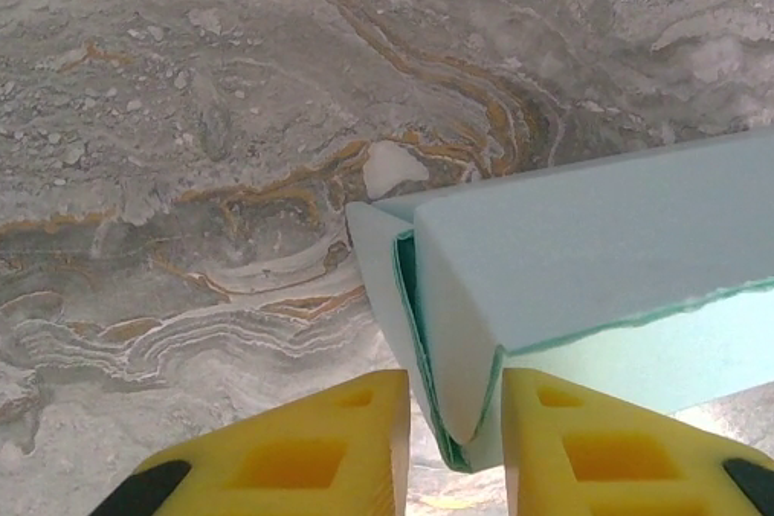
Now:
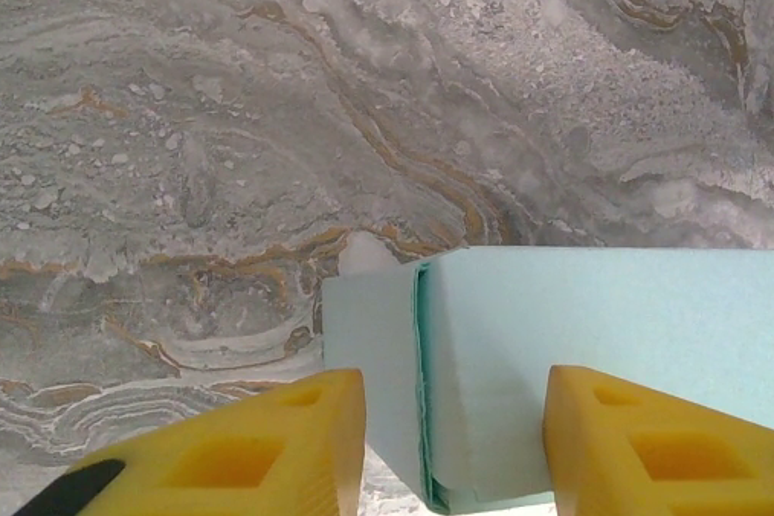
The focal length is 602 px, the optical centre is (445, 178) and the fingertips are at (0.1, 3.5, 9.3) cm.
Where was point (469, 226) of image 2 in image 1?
[493, 121]
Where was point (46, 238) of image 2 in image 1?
[83, 190]
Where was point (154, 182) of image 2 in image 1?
[171, 122]
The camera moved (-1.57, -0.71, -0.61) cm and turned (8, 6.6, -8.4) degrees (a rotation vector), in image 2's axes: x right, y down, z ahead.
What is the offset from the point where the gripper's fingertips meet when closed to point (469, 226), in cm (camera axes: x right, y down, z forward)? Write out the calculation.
In image 1: (493, 121)
Lens distortion: small
Without the rotation = (493, 121) rotated by (-8, -6.6, 8.4) degrees = (425, 208)
Shift in x = 425 - 469 = -44 px
Pixels from centre = 425 - 445 = -20 px
Depth = (focal length · move right - pixels from centre · move ahead) / shift = (602 · (-1.57) - (-20) · (-0.61)) / (-44) = (-945.14 - 12.2) / (-44) = -957.34 / (-44) = 21.8 cm
Right of the camera = (x - centre x) · depth / focal length = (469 - 445) · 21.8 / 602 = 0.9 cm
Down from the camera = (y - centre y) · depth / focal length = (226 - 178) · 21.8 / 602 = 1.7 cm
From the fingertips = (right, down, depth) - fingertips = (0.9, 1.7, 21.8) - (0.1, 3.5, 9.3) = (0.8, -1.8, 12.5) cm
Between the fingers? no
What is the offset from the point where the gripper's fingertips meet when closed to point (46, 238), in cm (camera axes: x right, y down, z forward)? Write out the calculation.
In image 1: (83, 190)
Lens distortion: small
Without the rotation = (83, 190) rotated by (-8, -6.6, 8.4) degrees = (-26, 216)
Shift in x = -26 - 46 = -72 px
Pixels from centre = -26 - 445 = -471 px
Depth = (focal length · move right - pixels from centre · move ahead) / shift = (602 · (-1.57) - (-471) · (-0.61)) / (-72) = (-945.14 - 287.31) / (-72) = -1232.45 / (-72) = 17.1 cm
Right of the camera ≈ -11.5 cm
Down from the camera ≈ 1.8 cm
From the fingertips = (right, down, depth) - fingertips = (-11.5, 1.8, 17.1) - (0.1, 3.5, 9.3) = (-11.6, -1.7, 7.8) cm
Between the fingers? no
